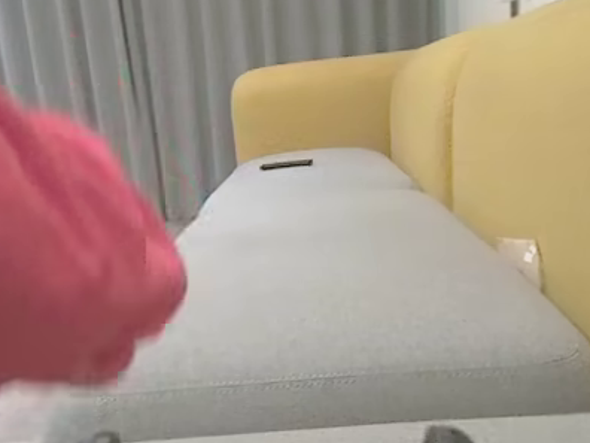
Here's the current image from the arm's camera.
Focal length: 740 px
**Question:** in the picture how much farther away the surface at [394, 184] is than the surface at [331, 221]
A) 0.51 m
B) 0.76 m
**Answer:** A

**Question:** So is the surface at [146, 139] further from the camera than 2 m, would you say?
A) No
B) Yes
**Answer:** B

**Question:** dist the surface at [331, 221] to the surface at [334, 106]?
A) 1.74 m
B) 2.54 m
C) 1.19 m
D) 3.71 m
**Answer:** A

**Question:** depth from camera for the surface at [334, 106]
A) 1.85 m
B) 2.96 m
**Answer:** B

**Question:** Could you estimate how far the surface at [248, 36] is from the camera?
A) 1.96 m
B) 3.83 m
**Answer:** B

